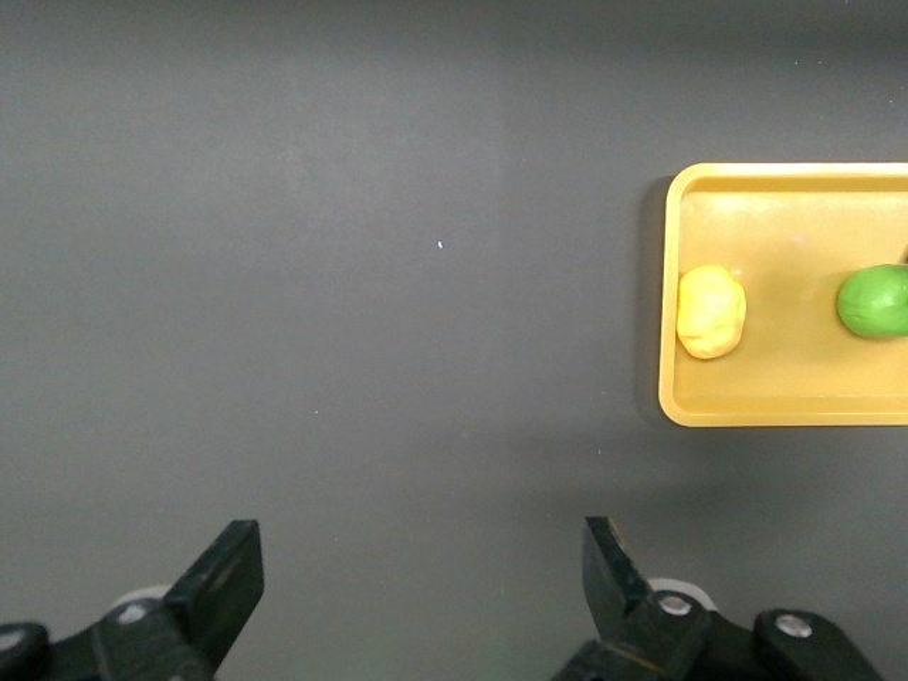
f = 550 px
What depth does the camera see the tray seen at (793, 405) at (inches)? Roughly 22.7 inches from the viewpoint.
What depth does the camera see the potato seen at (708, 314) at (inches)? Roughly 21.1 inches from the viewpoint.
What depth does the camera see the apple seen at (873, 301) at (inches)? Roughly 20.8 inches from the viewpoint.
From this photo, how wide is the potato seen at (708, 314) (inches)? Approximately 2.7 inches.
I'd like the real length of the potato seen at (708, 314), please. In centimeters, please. It's about 9.6 centimeters long.
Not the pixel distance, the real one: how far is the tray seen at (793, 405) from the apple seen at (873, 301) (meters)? Estimated: 0.126 meters.
